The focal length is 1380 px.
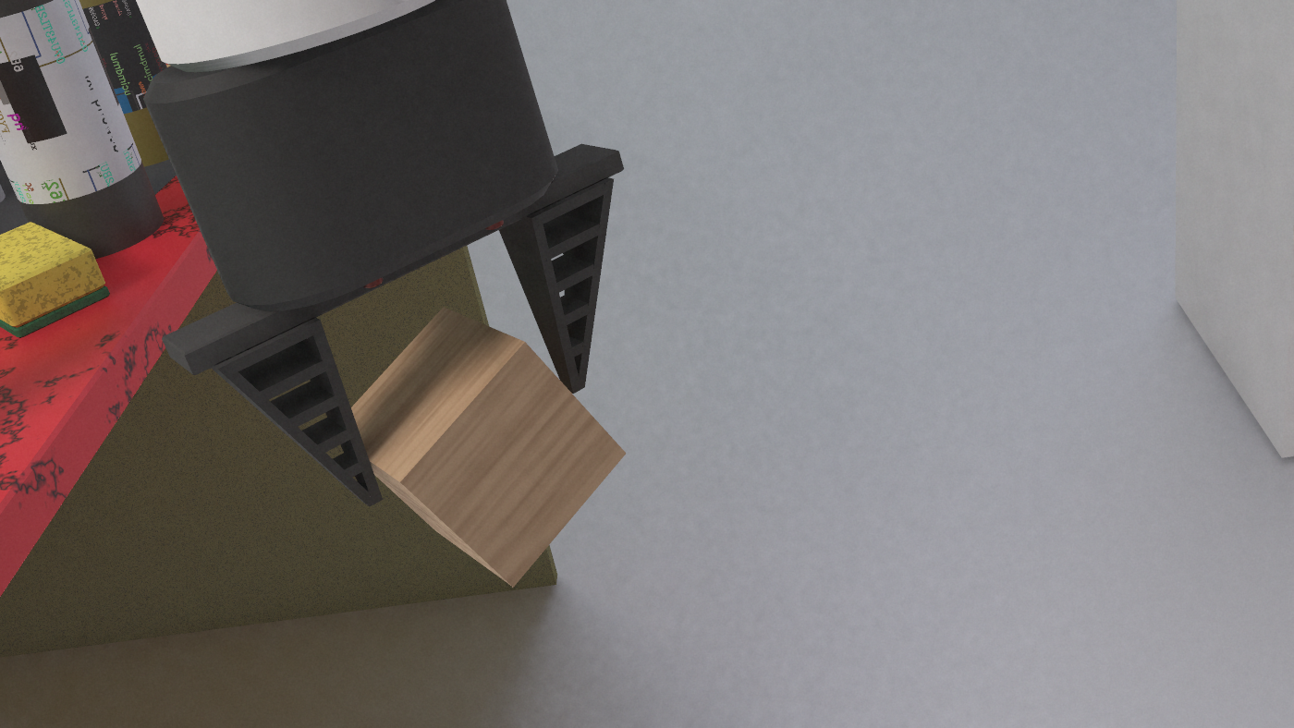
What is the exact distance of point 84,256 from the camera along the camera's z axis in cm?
77.0

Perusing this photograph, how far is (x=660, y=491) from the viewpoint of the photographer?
1850 millimetres

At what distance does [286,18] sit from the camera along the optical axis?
0.285 m

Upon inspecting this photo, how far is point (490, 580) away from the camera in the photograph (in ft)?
5.630

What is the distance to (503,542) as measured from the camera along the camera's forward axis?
354 mm

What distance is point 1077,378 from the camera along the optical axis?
1898 millimetres

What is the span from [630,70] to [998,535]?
2.081 m

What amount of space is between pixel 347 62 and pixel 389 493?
1.390m

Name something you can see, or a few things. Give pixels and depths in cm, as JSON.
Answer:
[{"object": "cube", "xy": [483, 442], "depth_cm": 34.4}]

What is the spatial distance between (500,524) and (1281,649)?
1.280m

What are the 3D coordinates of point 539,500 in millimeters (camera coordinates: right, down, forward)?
(-28, 35, 358)

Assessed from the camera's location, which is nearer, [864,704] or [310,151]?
[310,151]

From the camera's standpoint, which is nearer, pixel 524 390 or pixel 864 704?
pixel 524 390

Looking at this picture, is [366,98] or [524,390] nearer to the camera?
[366,98]

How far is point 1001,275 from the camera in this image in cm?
218.8

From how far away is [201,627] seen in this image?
1.766 meters

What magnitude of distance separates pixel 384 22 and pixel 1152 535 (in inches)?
57.91

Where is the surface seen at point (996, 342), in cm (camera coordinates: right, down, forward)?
(51.1, -3.2, 201.8)
